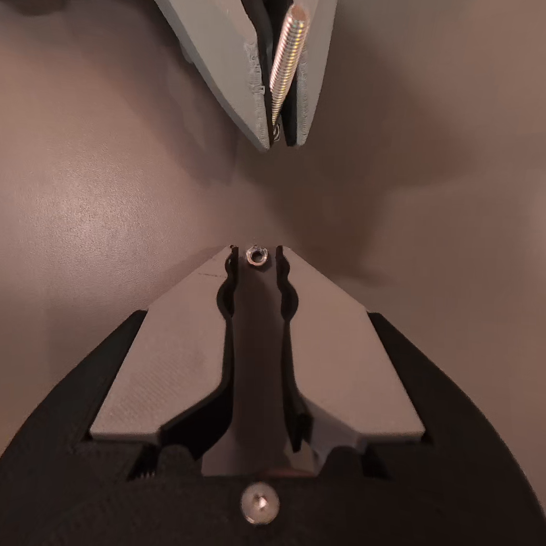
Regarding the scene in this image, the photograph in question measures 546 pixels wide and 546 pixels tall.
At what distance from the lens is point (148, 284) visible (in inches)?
6.01

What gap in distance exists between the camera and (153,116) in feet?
0.56

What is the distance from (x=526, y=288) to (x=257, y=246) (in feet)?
0.45

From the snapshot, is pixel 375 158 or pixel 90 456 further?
pixel 375 158

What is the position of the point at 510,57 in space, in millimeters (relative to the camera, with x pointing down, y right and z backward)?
(-126, 138, -199)

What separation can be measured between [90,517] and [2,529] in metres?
0.01

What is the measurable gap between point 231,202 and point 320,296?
8.4cm

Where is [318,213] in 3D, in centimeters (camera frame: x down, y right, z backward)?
(-3.0, 2.3, -16.8)

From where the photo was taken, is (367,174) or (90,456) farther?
(367,174)

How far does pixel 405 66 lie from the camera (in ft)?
0.63

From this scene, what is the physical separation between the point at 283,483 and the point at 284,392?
29 millimetres

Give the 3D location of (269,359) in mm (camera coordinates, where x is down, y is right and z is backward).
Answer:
(41, -2, -150)

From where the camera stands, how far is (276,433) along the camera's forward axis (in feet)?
0.47

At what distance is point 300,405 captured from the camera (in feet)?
0.23

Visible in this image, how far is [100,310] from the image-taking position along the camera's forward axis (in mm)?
148

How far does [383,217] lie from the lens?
6.73 inches

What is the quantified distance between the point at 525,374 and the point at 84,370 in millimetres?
187

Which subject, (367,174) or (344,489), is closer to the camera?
(344,489)

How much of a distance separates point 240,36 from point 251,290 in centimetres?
10.0

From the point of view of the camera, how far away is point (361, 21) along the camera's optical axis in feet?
0.64

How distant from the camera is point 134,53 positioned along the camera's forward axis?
7.06 inches
